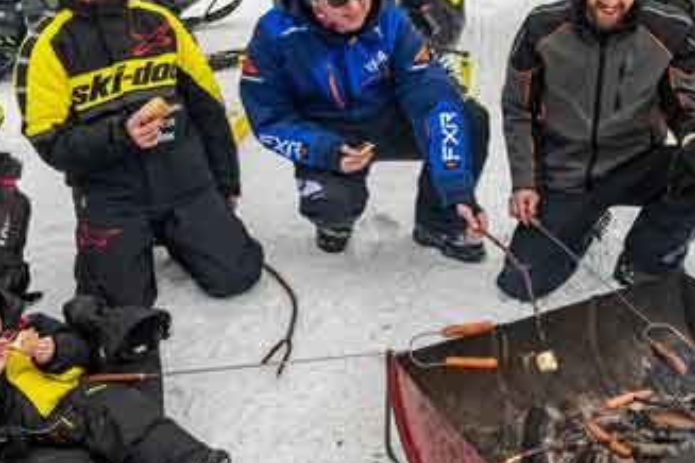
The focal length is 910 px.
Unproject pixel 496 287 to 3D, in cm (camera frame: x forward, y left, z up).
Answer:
(363, -60, -23)

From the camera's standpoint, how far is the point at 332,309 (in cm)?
358

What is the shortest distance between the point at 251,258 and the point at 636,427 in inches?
70.2

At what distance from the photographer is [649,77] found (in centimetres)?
325

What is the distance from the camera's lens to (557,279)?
3571 millimetres

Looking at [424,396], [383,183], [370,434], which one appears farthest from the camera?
[383,183]

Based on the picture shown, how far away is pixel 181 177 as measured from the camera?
3.60 m

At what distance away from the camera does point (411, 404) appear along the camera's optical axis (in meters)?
2.44

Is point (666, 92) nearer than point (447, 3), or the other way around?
point (666, 92)

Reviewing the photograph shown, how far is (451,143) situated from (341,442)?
48.6 inches

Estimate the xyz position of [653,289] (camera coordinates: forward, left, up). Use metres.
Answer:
(2.83, -0.97, -0.19)

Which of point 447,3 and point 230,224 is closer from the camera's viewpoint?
point 230,224

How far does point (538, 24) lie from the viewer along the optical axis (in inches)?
131

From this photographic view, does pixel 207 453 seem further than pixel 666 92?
No

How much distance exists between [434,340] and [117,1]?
1.70 meters

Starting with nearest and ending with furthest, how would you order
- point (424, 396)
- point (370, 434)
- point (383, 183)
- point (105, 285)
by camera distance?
point (424, 396)
point (370, 434)
point (105, 285)
point (383, 183)

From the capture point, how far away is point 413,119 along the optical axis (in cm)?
370

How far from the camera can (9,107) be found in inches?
217

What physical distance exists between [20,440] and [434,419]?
3.80 feet

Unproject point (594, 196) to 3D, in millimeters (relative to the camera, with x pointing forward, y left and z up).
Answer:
(3483, -959, 136)

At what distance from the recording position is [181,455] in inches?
102

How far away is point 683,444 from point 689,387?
1.38 ft

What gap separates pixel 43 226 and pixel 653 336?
2795 millimetres
